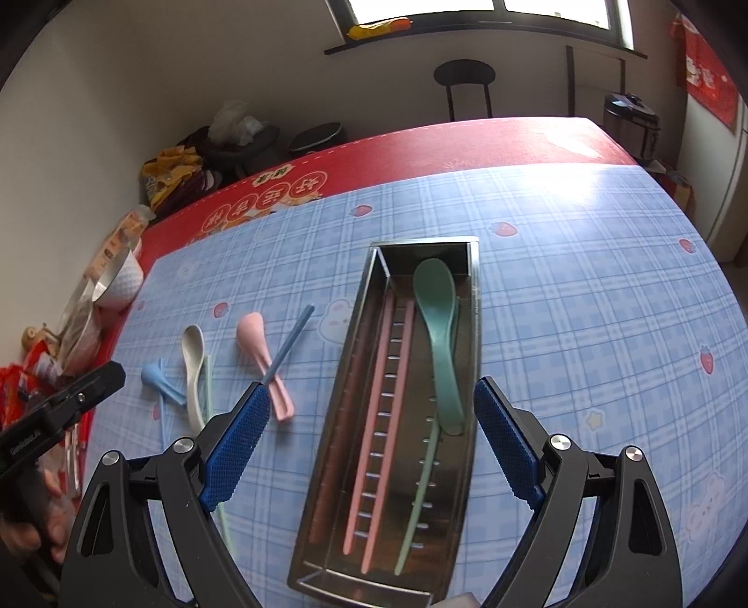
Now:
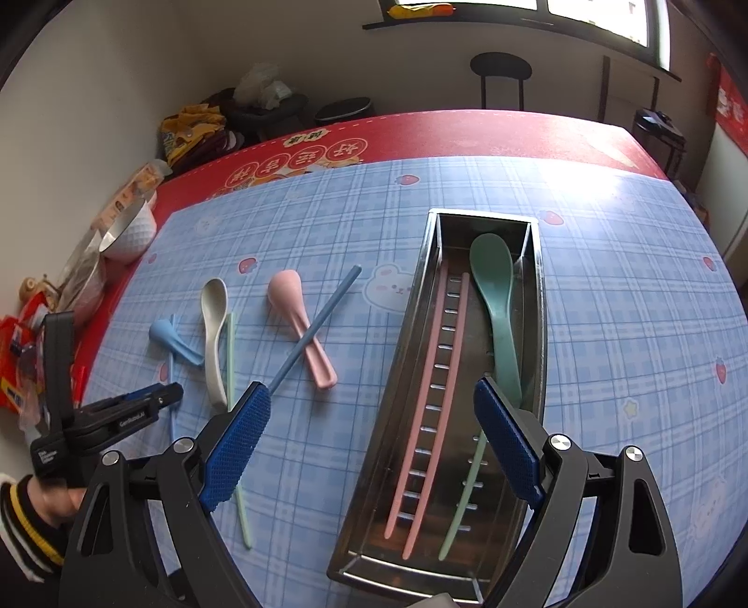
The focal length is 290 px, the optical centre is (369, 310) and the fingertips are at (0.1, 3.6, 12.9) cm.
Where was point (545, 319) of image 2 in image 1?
[479, 342]
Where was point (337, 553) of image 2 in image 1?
[294, 565]
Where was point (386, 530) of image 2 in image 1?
[344, 546]
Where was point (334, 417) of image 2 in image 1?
[296, 446]
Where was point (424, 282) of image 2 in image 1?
[363, 315]
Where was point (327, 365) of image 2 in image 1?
[286, 400]
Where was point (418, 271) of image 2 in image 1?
[356, 306]
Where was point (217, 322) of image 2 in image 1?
[196, 364]
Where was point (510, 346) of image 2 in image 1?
[449, 371]
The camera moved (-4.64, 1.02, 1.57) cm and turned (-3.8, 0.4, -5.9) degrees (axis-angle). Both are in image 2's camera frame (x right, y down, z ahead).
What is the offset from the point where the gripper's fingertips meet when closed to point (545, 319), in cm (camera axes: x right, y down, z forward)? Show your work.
In image 1: (479, 342)
Lens distortion: too large to triangulate
Estimated depth ≈ 16.3 cm
Right of the camera ≈ 11.5 cm
Down from the camera ≈ 0.6 cm
From the fingertips = (right, down, depth) - fingertips = (11.5, 0.6, 16.3) - (0.1, 3.6, 12.9) = (11.4, -3.0, 3.4) cm
Would closing now pinch that exact spot? no
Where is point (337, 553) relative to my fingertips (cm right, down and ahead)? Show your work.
In image 1: (294, 565)
Lens distortion: too large to triangulate
Estimated depth ≈ 11.7 cm
Right of the camera ≈ -1.8 cm
Down from the camera ≈ 13.5 cm
From the fingertips = (right, down, depth) - fingertips = (-1.8, 13.5, 11.7) - (0.1, 3.6, 12.9) = (-1.9, 9.9, -1.2) cm
Would closing now pinch that exact spot? no
